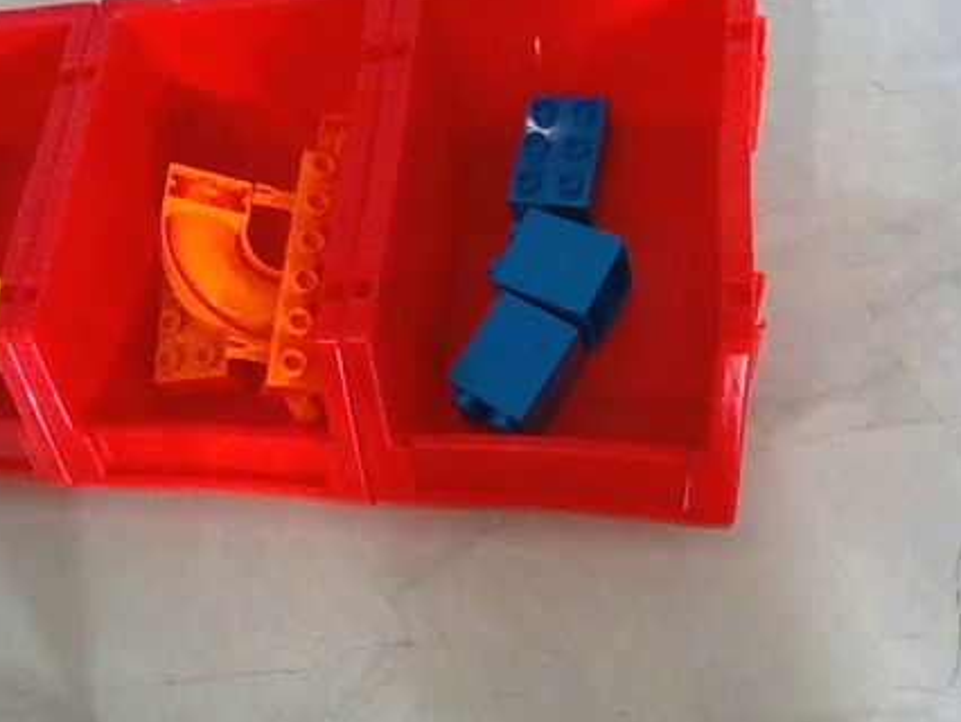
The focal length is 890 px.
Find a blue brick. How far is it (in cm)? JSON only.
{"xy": [517, 366], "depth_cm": 30.3}
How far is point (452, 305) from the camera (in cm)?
34.2
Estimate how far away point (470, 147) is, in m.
0.35
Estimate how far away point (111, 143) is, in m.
0.33
